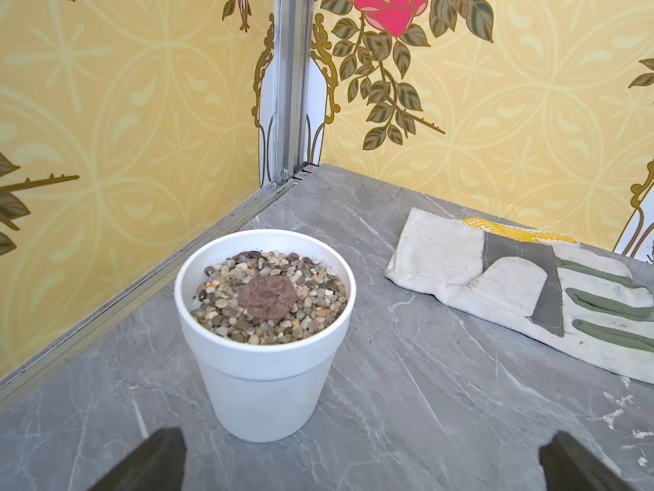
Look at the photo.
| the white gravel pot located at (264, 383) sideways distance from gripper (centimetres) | 4.3 to the left |
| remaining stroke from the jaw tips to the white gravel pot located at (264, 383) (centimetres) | 6.7 |
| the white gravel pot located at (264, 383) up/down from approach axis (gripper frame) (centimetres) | 4.9 down |
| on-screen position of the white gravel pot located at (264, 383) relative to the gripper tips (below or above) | above |
